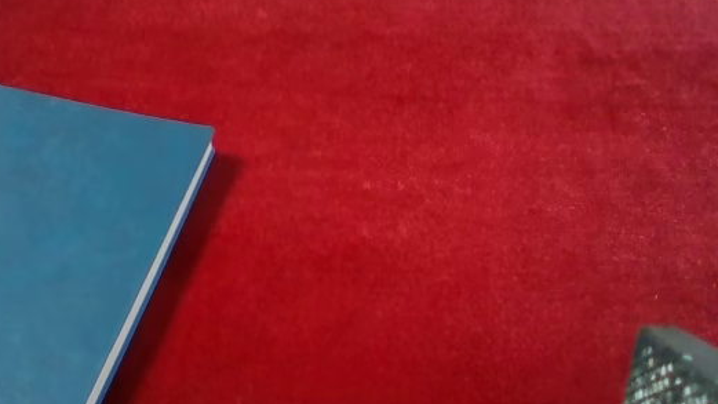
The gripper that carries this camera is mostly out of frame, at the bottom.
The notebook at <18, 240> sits 13 inches from the gripper's fingertips.
